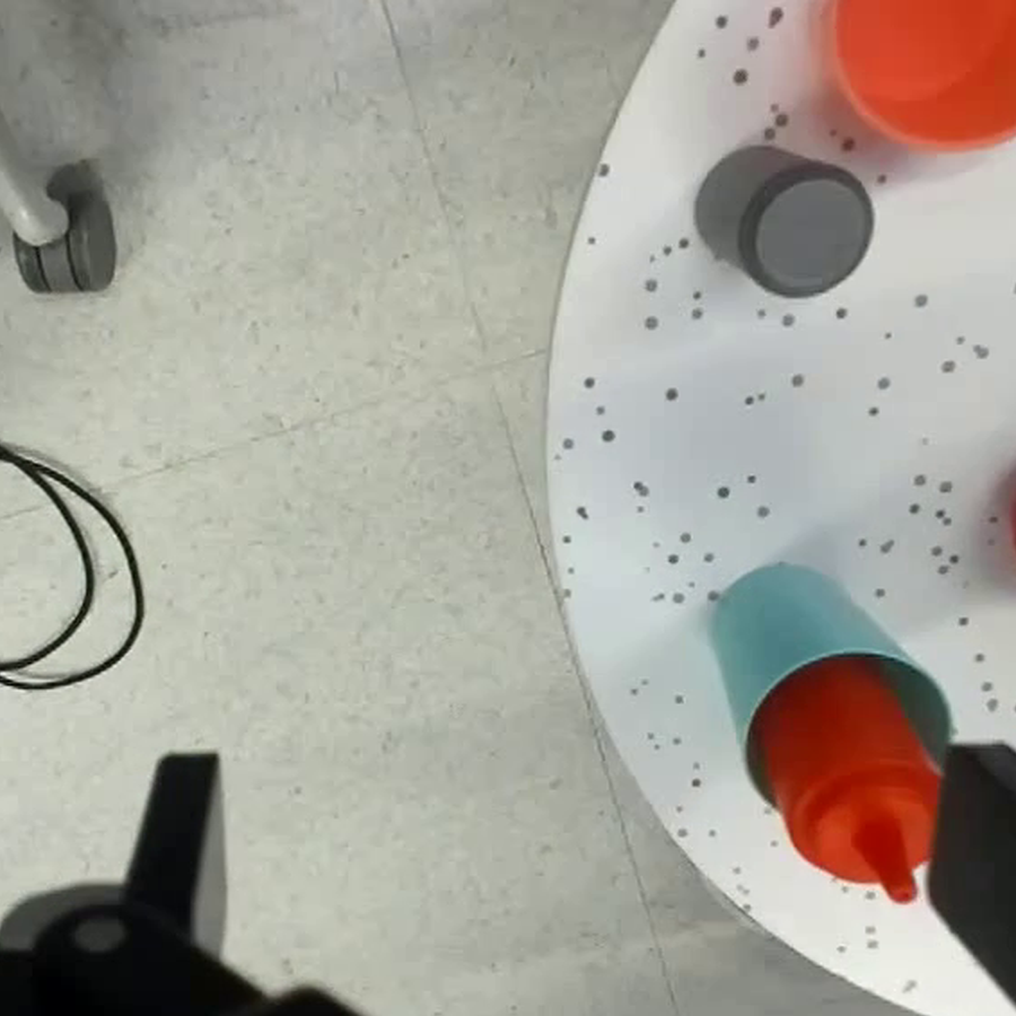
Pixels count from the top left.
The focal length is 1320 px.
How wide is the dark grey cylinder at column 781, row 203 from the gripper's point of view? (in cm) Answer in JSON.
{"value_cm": 2.6}
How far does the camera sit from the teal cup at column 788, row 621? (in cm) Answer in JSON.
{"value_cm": 33.0}
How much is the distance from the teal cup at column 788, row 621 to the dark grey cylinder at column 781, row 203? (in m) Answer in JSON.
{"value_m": 0.105}
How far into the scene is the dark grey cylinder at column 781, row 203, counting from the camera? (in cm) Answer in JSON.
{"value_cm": 27.3}
